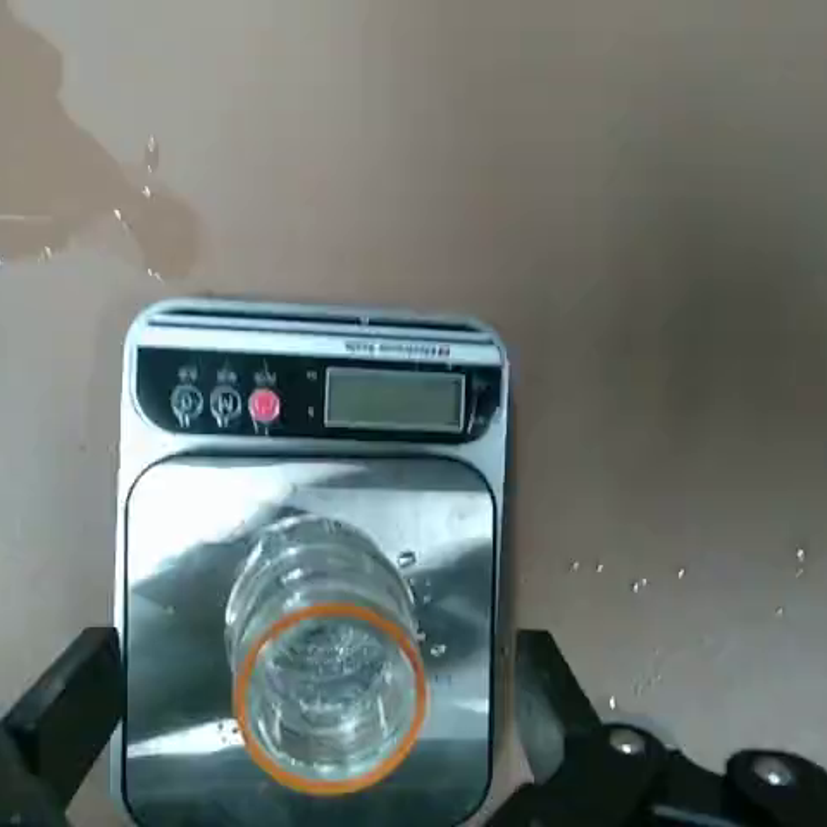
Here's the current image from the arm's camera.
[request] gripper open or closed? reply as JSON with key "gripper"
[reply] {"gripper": "open"}
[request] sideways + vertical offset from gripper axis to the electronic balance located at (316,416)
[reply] 1 cm to the left and 4 cm up in the tool frame.
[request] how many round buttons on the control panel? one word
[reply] Three
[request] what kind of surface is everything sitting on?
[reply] A plain brownish-grey surface with some liquid spilled on it.
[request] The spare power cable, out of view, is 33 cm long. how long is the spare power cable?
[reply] 33 cm
